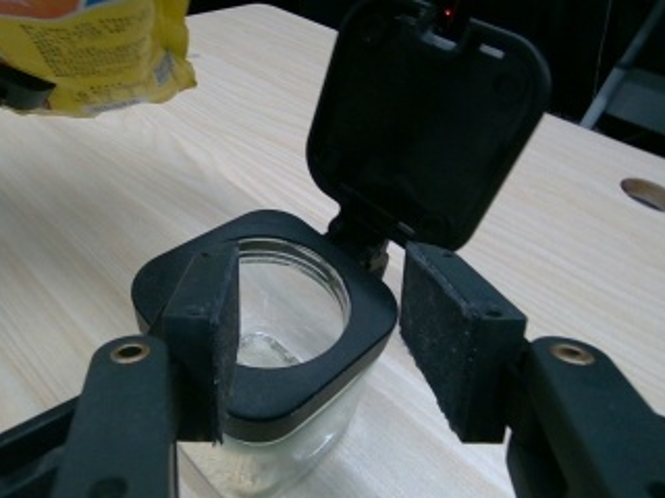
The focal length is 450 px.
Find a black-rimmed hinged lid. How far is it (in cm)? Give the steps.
Pixel: (433, 100)
Edges: (386, 237), (451, 42)
Size in pixels = √((451 - 386)² + (237 - 42)²) = 206 px
Physical size ≈ 6.8 cm
Distance from the camera = focal length × physical size / size in pixels = 450 × 6.8 / 206 = 14.9 cm
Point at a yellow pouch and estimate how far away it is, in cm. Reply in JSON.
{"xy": [102, 46], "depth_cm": 18.3}
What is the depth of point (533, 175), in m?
0.388
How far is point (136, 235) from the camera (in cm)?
28.6
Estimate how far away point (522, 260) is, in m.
0.305
